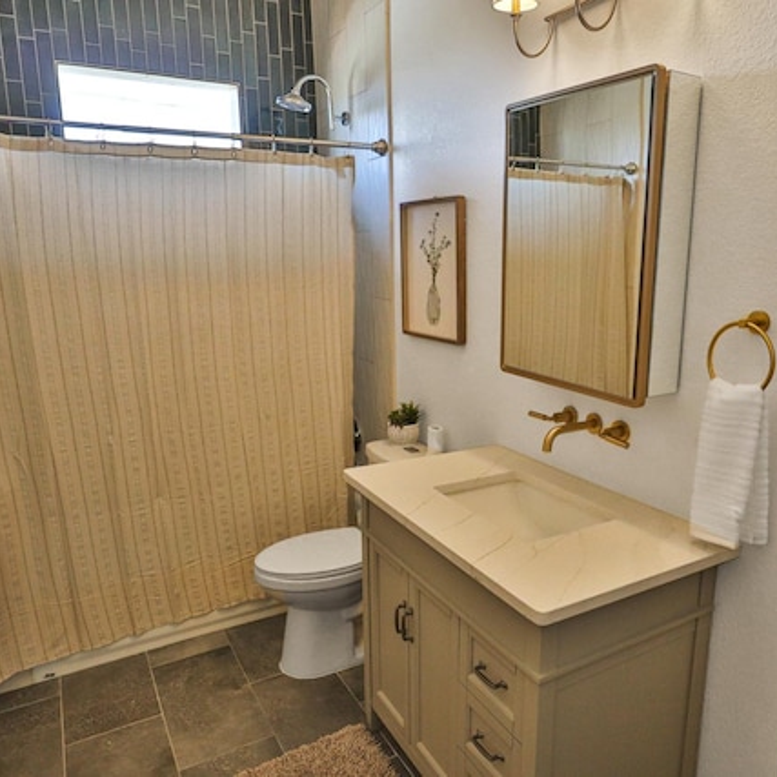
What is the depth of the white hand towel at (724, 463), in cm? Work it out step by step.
Edge pixels: (733, 383), (728, 548)
Real span ≈ 32.4 cm
Apparent span = √((733 - 728)² + (548 - 383)²) = 165 px
Focal length ≈ 670 px
Depth = focal length × real span / apparent span = 670 × 32.4 / 165 = 131.6 cm
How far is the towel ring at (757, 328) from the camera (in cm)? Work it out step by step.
Edge pixels: (762, 310), (762, 390)
Real span ≈ 15.8 cm
Apparent span = 390 - 310 = 80 px
Depth = focal length × real span / apparent span = 670 × 15.8 / 80 = 132.3 cm
